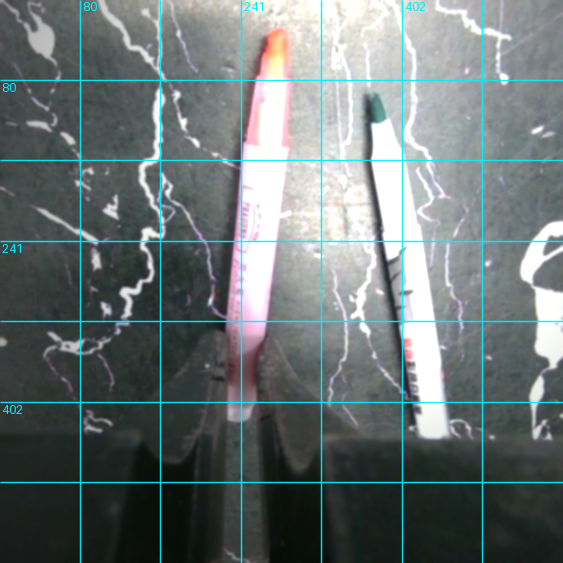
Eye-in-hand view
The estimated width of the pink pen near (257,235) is 1.1 cm.
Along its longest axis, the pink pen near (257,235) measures 10.9 cm.
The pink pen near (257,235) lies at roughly 13.2 cm from the camera.
